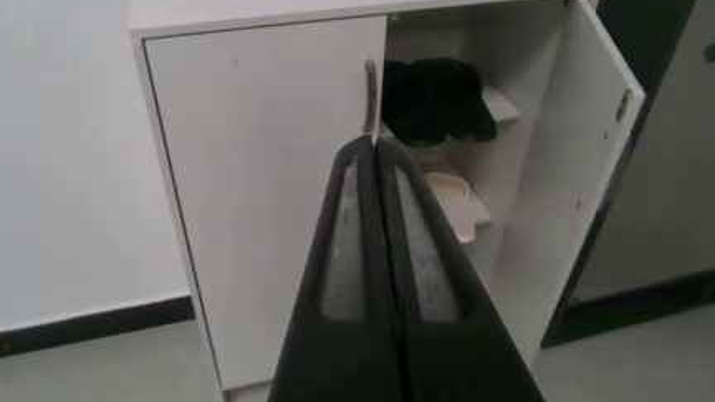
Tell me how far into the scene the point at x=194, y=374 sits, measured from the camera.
About 118.2 centimeters.

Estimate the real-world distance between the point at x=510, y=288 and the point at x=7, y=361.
About 108.3 centimeters.

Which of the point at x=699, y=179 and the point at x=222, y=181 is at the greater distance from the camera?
The point at x=699, y=179.

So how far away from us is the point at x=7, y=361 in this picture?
About 116.9 centimeters.

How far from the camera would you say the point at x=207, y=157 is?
About 65.3 centimeters.

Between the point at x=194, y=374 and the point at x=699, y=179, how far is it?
About 108.0 centimeters.

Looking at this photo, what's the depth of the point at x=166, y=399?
About 114.6 centimeters.

